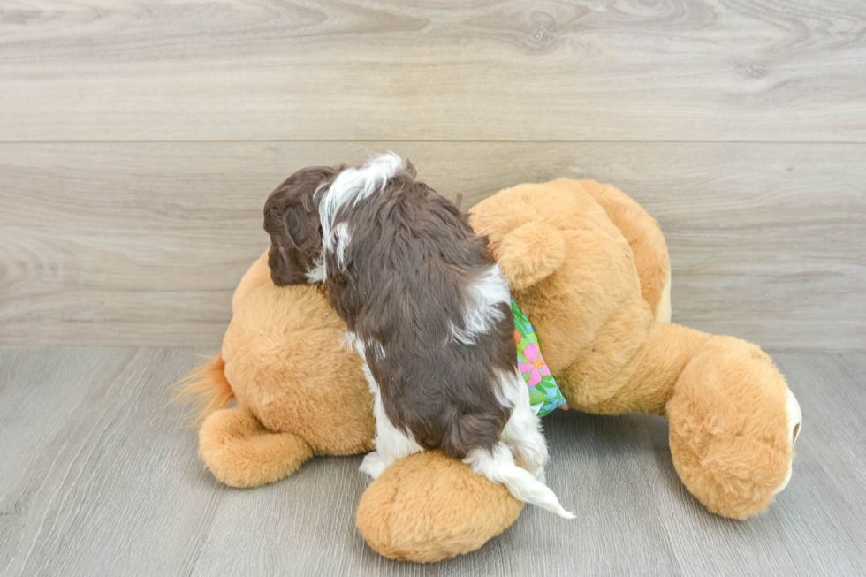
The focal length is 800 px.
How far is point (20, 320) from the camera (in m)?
0.888
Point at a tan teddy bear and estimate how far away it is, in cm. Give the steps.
Pixel: (580, 343)
Edge pixels: (191, 391), (765, 356)
Size in the image = √((765 - 191)² + (391 - 356)²) = 575 px
True size ≈ 47.3 cm
Depth = focal length · true size / size in the image = 800 · 47.3 / 575 = 65.8 cm
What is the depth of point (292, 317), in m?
0.676
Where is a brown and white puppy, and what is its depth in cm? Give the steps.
Pixel: (415, 317)
Edge pixels: (320, 169), (564, 516)
Size in the image = √((564 - 320)² + (516 - 169)²) = 424 px
True size ≈ 31.2 cm
Depth = focal length · true size / size in the image = 800 · 31.2 / 424 = 58.9 cm
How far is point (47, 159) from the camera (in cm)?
80.2
